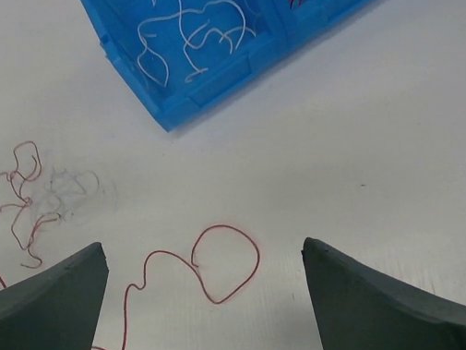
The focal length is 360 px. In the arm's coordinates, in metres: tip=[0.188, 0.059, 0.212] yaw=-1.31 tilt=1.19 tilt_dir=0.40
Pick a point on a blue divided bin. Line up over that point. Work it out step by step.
Blue divided bin: at (240, 24)
Going straight down, the gripper lands at: (279, 281)
Gap right in the image ≈ -0.026 m
Gap up in the image ≈ 0.284 m
Image right, in the arm's axes = (cos(yaw), sin(yaw)) = (cos(-1.31), sin(-1.31)) = (0.258, -0.966)
Image up, in the arm's axes = (-sin(yaw), cos(yaw)) = (0.966, 0.258)
Move = gap right × image right + gap up × image up = -0.026 × (0.258, -0.966) + 0.284 × (0.966, 0.258) = (0.268, 0.098) m
Goal = tip + move = (0.188, 0.059) + (0.268, 0.098) = (0.456, 0.157) m
Length of the move = √(0.268² + 0.098²) = 0.285 m
Lined up before moving (within 0.02 m)? 0.285 ≥ 0.02, so no
